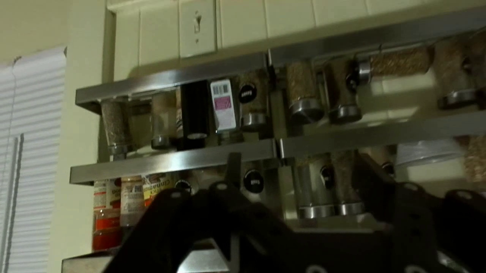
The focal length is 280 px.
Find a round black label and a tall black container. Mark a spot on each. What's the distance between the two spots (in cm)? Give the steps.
Round black label: pixel (254, 181), depth ~ 34.6 cm
Tall black container: pixel (195, 110), depth ~ 39.6 cm
Offset in the image plane ~ 12.4 cm
Depth offset = 39.6 - 34.6 = 5.0 cm
Distance = sqrt(offset in the image plane**2 + depth offset**2) = sqrt(12.4**2 + 5.0**2) = 13.4 cm
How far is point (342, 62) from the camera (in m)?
0.376
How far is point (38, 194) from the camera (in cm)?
61.2
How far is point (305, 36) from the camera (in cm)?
45.5
